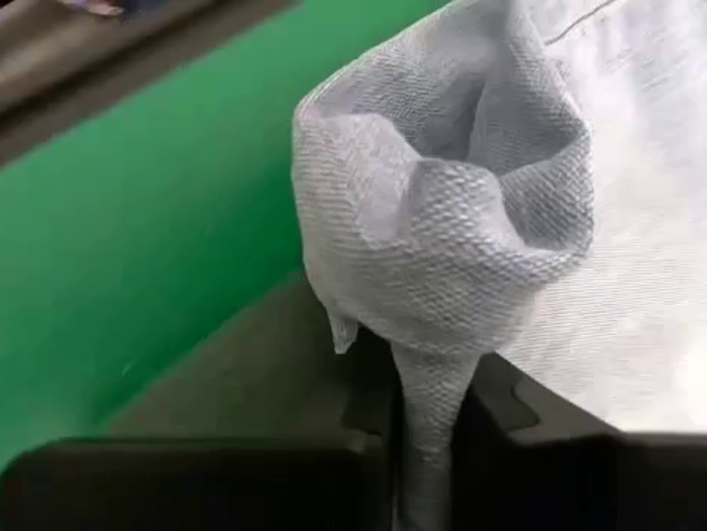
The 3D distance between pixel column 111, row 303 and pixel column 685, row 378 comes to 19.3 cm.
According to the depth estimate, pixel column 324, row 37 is 16.3 cm from the camera.
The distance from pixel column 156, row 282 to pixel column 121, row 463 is 11.8 cm.
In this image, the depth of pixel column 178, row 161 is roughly 14.8 cm.
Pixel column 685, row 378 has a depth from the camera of 16.7 cm.
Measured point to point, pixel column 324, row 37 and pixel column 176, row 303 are 10.1 cm apart.
